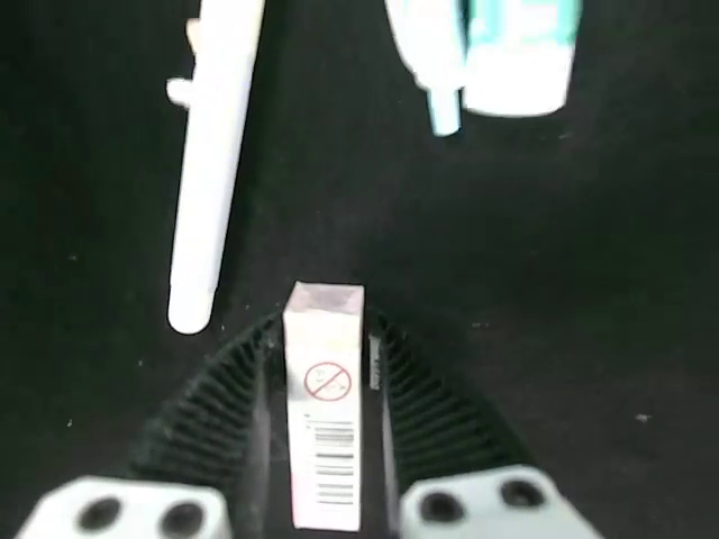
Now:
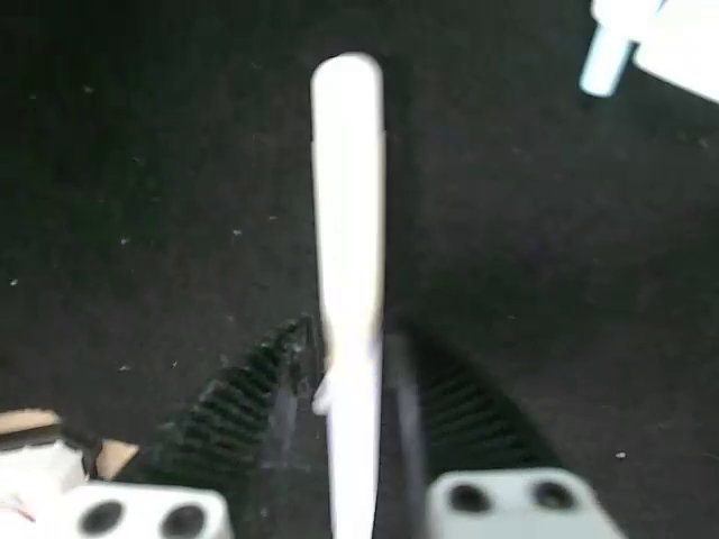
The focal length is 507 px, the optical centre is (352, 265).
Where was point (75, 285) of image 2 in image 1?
[120, 408]
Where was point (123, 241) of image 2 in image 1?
[141, 361]
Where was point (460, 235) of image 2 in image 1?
[401, 263]
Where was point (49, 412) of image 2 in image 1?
hidden
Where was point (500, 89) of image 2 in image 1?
[374, 138]
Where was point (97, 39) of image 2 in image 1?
[62, 217]
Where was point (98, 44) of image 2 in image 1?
[64, 220]
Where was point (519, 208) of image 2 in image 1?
[439, 223]
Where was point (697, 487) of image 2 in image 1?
out of view
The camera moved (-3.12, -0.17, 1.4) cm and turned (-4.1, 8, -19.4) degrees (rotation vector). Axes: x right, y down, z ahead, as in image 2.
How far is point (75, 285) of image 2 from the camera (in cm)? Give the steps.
Match in image 1: (120, 408)
Lens distortion: small
Without the rotation = (120, 408) rotated by (4.1, -8, 19.4) degrees = (1, 277)
Parallax in x = 1 - 75 = -74 px
Pixels from centre = 1 - 352 = -351 px
Depth = (focal length * move right - pixels from centre * move ahead) / parallax = (507 * (-3.12) - (-351) * 1.4) / (-74) = (-1581.84 - (-491.4)) / (-74) = -1090.44 / (-74) = 14.7 cm
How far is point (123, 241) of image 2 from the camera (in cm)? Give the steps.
Match in image 1: (141, 361)
Lens distortion: small
Without the rotation = (141, 361) rotated by (4.1, -8, 19.4) degrees = (39, 237)
Parallax in x = 39 - 123 = -84 px
Pixels from centre = 39 - 352 = -313 px
Depth = (focal length * move right - pixels from centre * move ahead) / parallax = (507 * (-3.12) - (-313) * 1.4) / (-84) = (-1581.84 - (-438.2)) / (-84) = -1143.64 / (-84) = 13.6 cm
